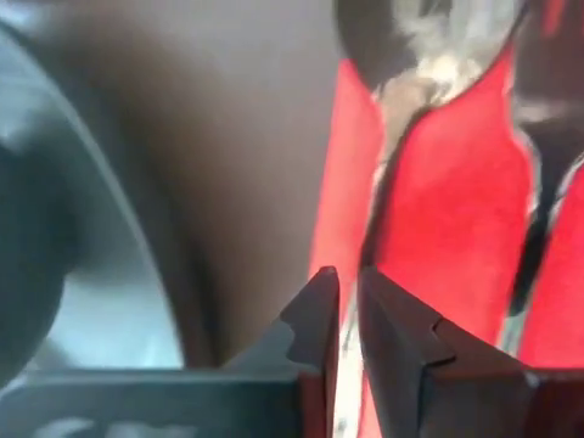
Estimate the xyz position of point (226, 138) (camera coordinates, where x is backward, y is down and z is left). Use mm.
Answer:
(-141, -29, 23)

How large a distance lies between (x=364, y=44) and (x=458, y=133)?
35mm

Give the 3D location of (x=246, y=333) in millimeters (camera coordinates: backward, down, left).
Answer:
(-164, 47, 18)

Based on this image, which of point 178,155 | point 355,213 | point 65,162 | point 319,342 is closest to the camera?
point 319,342

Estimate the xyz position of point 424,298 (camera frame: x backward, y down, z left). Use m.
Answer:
(-0.114, 0.024, -0.039)

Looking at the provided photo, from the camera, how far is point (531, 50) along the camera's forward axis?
8.4 centimetres

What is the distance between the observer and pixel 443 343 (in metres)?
0.06

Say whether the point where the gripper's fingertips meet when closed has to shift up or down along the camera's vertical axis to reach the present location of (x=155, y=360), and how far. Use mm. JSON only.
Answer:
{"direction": "down", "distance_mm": 52}

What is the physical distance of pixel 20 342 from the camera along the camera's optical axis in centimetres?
16.0

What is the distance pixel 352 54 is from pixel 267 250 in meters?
0.07

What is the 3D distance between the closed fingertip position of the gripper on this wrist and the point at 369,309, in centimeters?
2.0

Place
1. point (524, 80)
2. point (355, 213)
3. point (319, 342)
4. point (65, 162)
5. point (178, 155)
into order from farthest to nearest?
1. point (65, 162)
2. point (178, 155)
3. point (355, 213)
4. point (524, 80)
5. point (319, 342)

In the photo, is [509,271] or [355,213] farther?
[355,213]

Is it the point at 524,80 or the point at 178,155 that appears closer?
the point at 524,80

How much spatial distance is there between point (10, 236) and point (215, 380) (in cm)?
15.3

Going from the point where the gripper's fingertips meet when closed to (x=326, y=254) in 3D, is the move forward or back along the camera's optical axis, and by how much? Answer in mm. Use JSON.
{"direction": "forward", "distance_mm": 22}

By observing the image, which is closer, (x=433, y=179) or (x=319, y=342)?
(x=319, y=342)

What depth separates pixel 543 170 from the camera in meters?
0.09

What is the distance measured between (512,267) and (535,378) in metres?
0.07

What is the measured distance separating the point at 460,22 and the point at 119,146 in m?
0.11

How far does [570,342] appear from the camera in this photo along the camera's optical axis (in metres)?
0.09

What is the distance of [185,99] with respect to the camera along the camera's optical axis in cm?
14.5

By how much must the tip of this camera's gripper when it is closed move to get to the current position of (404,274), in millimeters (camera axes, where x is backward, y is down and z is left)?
(-7, -2, -16)

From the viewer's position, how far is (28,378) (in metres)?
0.04

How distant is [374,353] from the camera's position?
89mm

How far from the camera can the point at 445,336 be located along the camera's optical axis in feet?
0.21
